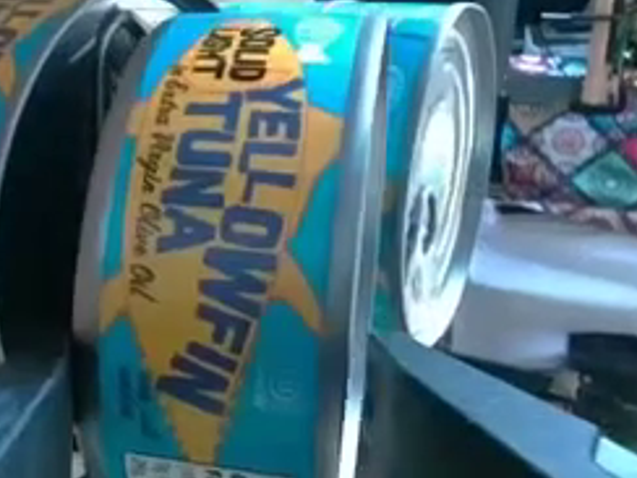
> Between the surface at 536,24 and the surface at 325,385, which is further from where the shot was taken?
the surface at 536,24
> Answer this for the image: the surface at 129,131 closer to the camera than the surface at 627,113? Answer yes or no.
yes
> Can you tell if the surface at 599,139 is closer to the camera than the surface at 137,411? Answer yes or no.
no
> What's the range from the camera to the surface at 330,421? Roughly is fine.
10cm
> how far apart the surface at 599,139 and the surface at 129,131
Roughly is fine.
491cm
